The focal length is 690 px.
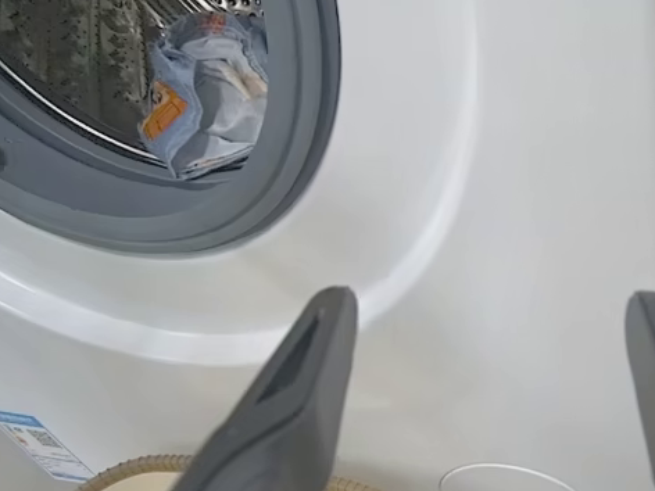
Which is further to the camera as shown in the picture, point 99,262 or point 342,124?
point 99,262

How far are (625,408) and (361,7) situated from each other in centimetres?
23.8

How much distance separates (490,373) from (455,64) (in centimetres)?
17.1

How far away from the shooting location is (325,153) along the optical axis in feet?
1.08

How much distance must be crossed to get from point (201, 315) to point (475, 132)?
24.7 cm

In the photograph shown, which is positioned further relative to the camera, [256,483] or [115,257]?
[115,257]

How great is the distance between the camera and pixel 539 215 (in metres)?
0.28

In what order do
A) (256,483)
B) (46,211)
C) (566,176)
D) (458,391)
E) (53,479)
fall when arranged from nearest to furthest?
1. (256,483)
2. (566,176)
3. (458,391)
4. (46,211)
5. (53,479)

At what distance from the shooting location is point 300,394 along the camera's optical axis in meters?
0.08

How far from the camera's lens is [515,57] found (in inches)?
9.29

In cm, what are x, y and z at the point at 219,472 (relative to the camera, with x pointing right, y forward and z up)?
(-1.0, 6.9, -2.2)

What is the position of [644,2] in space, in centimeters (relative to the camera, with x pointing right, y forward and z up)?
(10.5, 20.5, 8.1)

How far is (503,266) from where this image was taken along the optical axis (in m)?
0.30

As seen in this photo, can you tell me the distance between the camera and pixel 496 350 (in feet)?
1.11

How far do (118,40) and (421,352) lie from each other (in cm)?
44.1

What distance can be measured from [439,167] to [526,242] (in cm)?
5.2

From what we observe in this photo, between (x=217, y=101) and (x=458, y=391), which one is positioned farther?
(x=217, y=101)

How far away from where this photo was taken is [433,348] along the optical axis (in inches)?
14.06

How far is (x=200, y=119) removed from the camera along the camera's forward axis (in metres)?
0.47

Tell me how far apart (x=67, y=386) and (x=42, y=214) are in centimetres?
15.8

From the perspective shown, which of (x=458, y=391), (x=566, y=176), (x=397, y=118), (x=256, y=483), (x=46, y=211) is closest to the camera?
(x=256, y=483)

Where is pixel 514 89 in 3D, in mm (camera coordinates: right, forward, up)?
(70, 244, 59)

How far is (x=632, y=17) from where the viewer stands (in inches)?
8.21
